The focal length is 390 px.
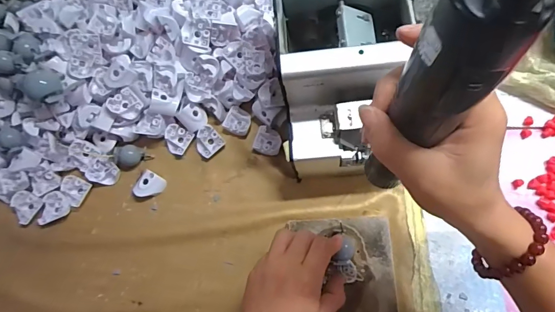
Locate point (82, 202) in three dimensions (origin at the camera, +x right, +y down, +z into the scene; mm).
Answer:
(-238, 57, 493)

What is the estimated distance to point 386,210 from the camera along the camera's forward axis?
424 millimetres

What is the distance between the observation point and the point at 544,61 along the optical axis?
16.42 inches

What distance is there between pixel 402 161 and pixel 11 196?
1.622 feet

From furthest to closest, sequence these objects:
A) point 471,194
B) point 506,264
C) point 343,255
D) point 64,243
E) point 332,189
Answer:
point 64,243, point 332,189, point 343,255, point 506,264, point 471,194

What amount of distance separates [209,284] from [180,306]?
3.9 centimetres

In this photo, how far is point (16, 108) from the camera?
49.0 centimetres

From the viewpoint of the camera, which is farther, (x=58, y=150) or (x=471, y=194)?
(x=58, y=150)

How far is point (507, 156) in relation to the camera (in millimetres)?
432

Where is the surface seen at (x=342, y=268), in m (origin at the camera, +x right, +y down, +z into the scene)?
(0.063, 0.109, 0.381)

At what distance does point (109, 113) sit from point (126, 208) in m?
0.11

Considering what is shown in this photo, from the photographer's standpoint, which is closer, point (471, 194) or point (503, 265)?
point (471, 194)

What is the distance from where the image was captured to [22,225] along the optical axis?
504 millimetres

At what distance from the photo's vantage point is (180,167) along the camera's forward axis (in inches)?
18.87

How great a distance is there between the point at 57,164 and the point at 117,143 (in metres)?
0.08

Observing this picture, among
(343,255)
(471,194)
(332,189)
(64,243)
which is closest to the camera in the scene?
(471,194)

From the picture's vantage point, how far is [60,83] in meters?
0.46

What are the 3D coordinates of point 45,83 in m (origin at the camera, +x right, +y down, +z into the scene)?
(-0.259, -0.082, 0.452)

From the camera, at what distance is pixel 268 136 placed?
465 mm

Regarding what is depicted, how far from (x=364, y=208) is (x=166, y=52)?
0.29 meters

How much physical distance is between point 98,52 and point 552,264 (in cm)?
49.3

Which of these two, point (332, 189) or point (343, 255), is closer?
point (343, 255)

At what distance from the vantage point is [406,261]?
40.7 cm
